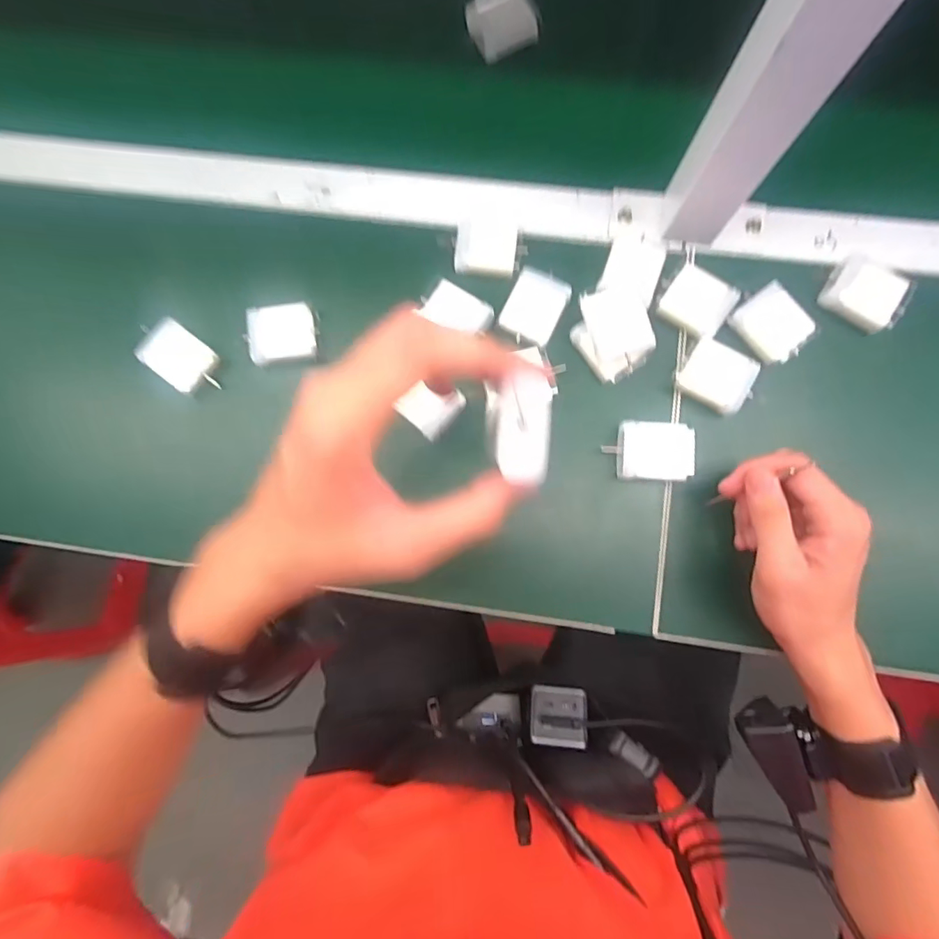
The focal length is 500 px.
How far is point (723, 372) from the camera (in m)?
0.36
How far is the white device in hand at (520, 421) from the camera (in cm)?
21.1
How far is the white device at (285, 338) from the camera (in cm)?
39.4
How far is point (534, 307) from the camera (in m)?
0.38
